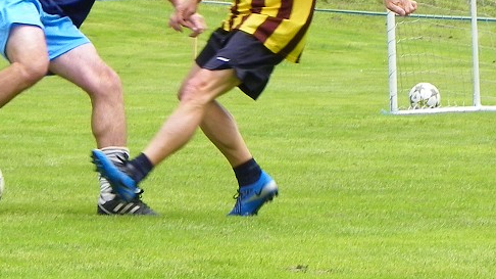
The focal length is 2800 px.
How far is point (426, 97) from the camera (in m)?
26.437
